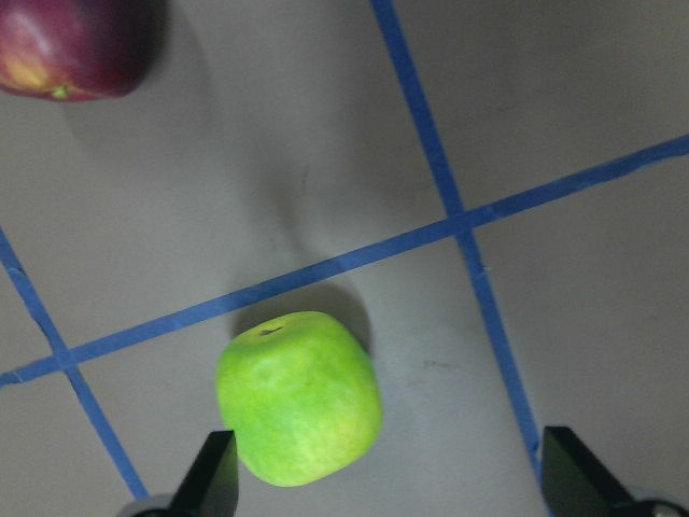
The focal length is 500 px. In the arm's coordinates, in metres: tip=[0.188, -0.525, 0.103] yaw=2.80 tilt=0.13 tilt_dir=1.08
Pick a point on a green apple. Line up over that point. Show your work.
Green apple: at (299, 404)
Spot straight below the gripper: (374, 320)
Gap right in the image ≈ -0.034 m
Gap up in the image ≈ -0.016 m
Image right, in the arm's axes = (cos(yaw), sin(yaw)) = (cos(2.80), sin(2.80)) = (-0.942, 0.335)
Image up, in the arm's axes = (-sin(yaw), cos(yaw)) = (-0.335, -0.942)
Move = gap right · image right + gap up · image up = -0.034 · (-0.942, 0.335) + (-0.016) · (-0.335, -0.942) = (0.037, 0.004) m
Goal = tip + move = (0.188, -0.525) + (0.037, 0.004) = (0.225, -0.521) m
Length of the move = √(0.037² + 0.004²) = 0.037 m
Already lined up (within 0.02 m)? 0.037 ≥ 0.02, so no
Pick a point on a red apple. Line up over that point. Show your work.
Red apple: at (66, 49)
Spot straight below the gripper: (374, 320)
Gap right in the image ≈ -0.121 m
Gap up in the image ≈ 0.128 m
Image right, in the arm's axes = (cos(yaw), sin(yaw)) = (cos(2.80), sin(2.80)) = (-0.942, 0.335)
Image up, in the arm's axes = (-sin(yaw), cos(yaw)) = (-0.335, -0.942)
Move = gap right · image right + gap up · image up = -0.121 · (-0.942, 0.335) + 0.128 · (-0.335, -0.942) = (0.071, -0.161) m
Goal = tip + move = (0.188, -0.525) + (0.071, -0.161) = (0.259, -0.686) m
Length of the move = √(0.071² + (-0.161)²) = 0.176 m
Already lined up (within 0.02 m)? 0.176 ≥ 0.02, so no
